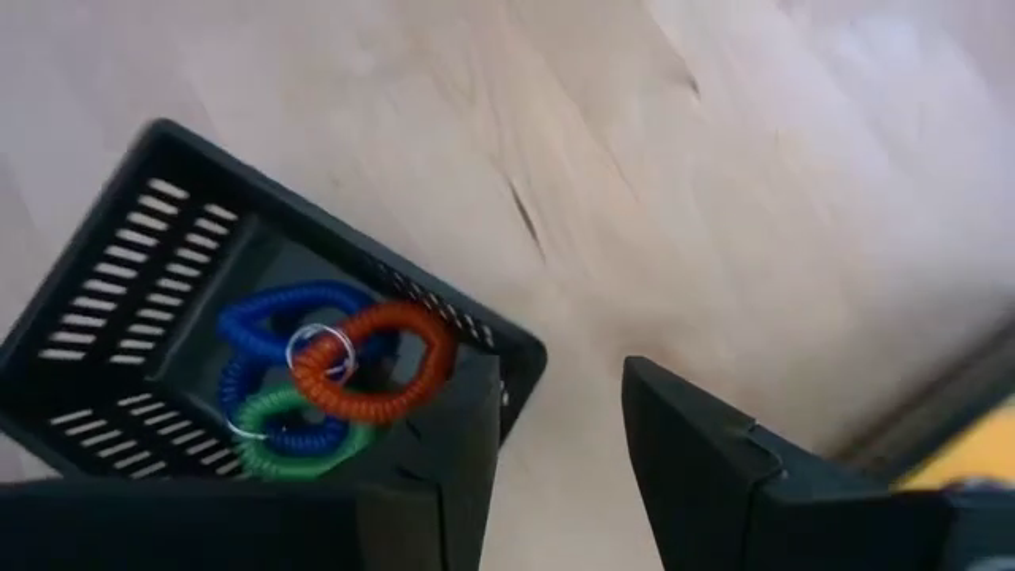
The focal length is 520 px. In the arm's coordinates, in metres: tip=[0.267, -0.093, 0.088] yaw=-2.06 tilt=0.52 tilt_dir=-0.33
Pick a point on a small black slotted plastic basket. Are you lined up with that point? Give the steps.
Small black slotted plastic basket: at (195, 235)
Where the gripper would land: (560, 378)
Error right in the image ~ -0.145 m
Error up in the image ~ 0.056 m
Image right, in the arm's axes = (cos(yaw), sin(yaw)) = (cos(-2.06), sin(-2.06)) = (-0.470, -0.883)
Image up, in the arm's axes = (-sin(yaw), cos(yaw)) = (0.883, -0.470)
Move = error right * image right + error up * image up = -0.145 * (-0.470, -0.883) + 0.056 * (0.883, -0.470) = (0.118, 0.102) m
New position = tip + move = (0.267, -0.093) + (0.118, 0.102) = (0.385, 0.009) m
Distance to move = sqrt(0.118**2 + 0.102**2) = 0.156 m
Lined up (within 0.02 m)? 0.156 >= 0.02, so no
